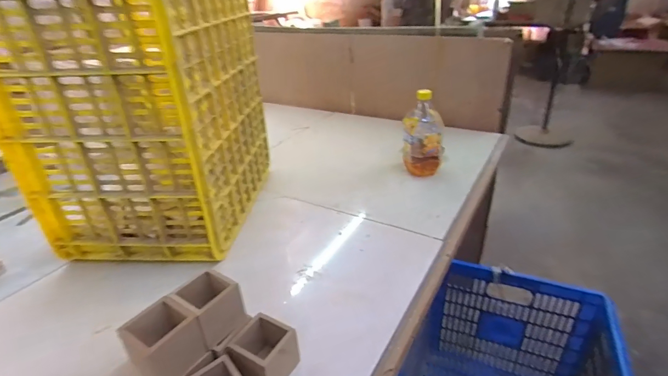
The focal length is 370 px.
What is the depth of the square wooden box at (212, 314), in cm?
47.0
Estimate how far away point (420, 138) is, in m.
0.868
